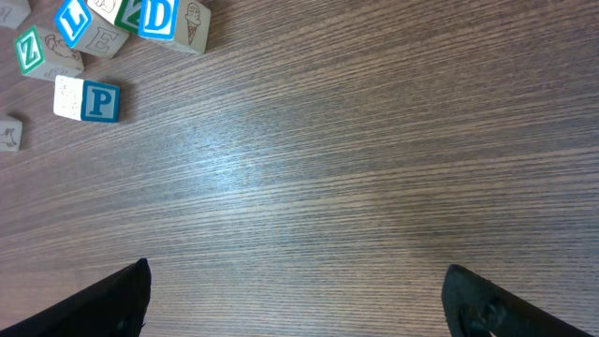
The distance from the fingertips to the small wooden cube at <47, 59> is 26.2 cm.
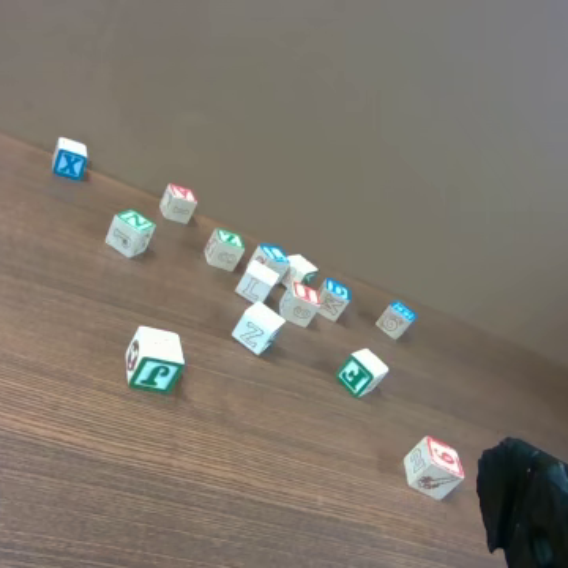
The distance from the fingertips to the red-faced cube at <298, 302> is 41.4 cm.
